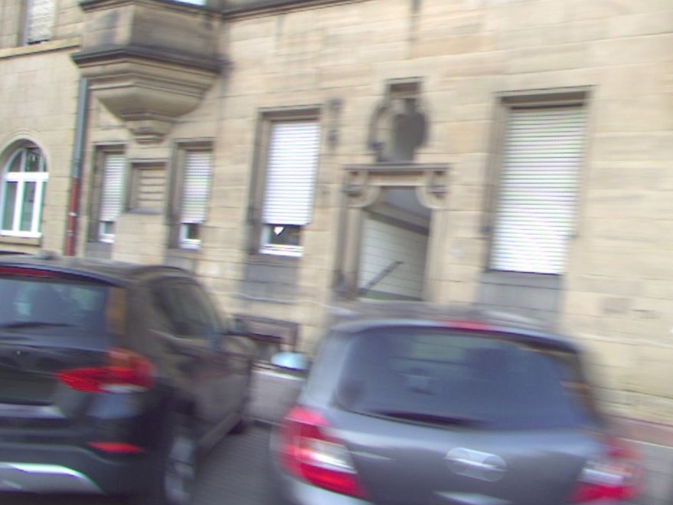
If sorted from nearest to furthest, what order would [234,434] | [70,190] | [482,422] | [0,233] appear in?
[482,422] < [234,434] < [70,190] < [0,233]

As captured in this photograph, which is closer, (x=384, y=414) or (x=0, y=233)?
(x=384, y=414)

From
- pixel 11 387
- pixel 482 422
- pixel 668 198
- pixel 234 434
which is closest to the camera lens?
pixel 482 422

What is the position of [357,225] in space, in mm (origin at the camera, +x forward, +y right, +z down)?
(11002, 335, -362)

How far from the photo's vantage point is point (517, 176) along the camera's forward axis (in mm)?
9552

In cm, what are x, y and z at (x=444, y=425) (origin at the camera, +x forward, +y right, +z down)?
(291, 43, 66)

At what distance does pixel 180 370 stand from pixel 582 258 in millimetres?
5432

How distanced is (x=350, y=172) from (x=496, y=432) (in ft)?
27.3

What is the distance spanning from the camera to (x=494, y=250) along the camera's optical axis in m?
9.56

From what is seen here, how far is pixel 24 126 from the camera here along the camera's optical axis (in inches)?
654

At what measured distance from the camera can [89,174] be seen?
15.1 m

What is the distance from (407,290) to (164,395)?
7874mm

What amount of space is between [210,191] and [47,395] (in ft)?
29.1

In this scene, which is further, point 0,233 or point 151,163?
point 0,233

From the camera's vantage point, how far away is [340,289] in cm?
1088

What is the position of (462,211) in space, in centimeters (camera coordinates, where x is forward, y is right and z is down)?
(972, 163, -51)

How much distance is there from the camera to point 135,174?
1438cm

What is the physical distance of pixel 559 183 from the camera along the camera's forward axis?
9123 millimetres

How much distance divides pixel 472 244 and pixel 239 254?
4.22 metres

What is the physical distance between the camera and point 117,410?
411cm

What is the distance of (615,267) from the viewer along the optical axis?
8.29m

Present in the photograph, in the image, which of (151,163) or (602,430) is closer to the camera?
(602,430)

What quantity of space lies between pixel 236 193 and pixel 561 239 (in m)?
5.51
